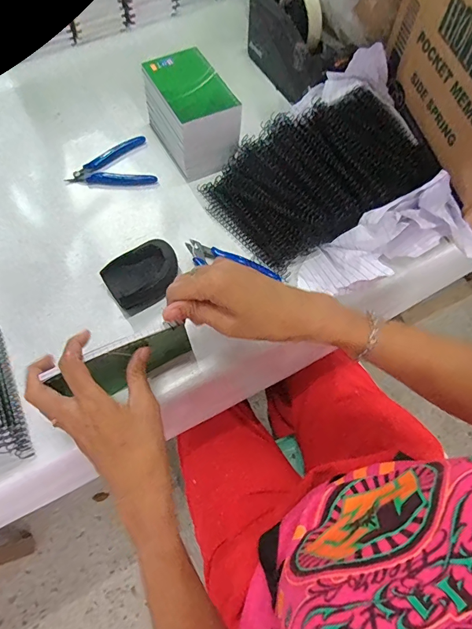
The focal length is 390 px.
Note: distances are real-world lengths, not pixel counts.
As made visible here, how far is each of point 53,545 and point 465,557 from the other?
3.536 ft

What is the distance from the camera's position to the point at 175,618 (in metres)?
0.287

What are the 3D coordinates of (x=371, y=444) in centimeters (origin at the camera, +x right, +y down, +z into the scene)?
(18.3, 17.6, 52.9)

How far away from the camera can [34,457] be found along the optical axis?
37.6 cm

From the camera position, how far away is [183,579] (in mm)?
298

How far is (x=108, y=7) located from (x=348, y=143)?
1.538 feet

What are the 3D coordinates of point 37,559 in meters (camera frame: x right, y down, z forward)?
(-0.499, 0.615, 0.980)

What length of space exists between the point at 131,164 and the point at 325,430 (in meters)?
0.462

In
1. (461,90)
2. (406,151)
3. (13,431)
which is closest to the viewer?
(13,431)

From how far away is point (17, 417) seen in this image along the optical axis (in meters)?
0.380

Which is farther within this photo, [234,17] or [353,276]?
[234,17]

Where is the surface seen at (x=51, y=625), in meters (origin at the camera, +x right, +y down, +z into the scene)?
(-0.438, 0.738, 0.925)

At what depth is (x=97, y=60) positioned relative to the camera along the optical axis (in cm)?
63.0

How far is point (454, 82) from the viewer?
0.428m

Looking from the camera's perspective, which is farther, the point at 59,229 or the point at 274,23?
the point at 274,23

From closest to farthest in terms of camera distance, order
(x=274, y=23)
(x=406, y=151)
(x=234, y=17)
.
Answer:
(x=406, y=151) → (x=274, y=23) → (x=234, y=17)

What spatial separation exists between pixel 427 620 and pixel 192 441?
0.421 m

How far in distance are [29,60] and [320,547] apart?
2.524 ft

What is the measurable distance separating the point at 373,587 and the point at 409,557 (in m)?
0.031

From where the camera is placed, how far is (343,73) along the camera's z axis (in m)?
0.512

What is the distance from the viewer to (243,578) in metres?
0.451

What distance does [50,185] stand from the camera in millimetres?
515

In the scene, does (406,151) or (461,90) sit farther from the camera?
(406,151)
